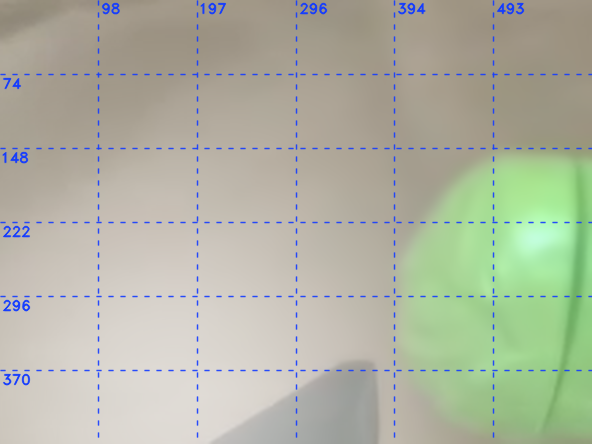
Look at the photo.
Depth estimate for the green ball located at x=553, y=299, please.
4.8 inches
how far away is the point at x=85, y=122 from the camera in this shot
7.0 inches
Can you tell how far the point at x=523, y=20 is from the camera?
6.0 inches
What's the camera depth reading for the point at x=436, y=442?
7.3 inches
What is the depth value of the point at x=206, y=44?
6.6 inches
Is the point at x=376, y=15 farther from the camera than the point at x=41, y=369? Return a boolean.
false
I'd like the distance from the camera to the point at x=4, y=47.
6.9 inches
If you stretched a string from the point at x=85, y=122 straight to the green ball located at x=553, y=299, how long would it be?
3.8 inches
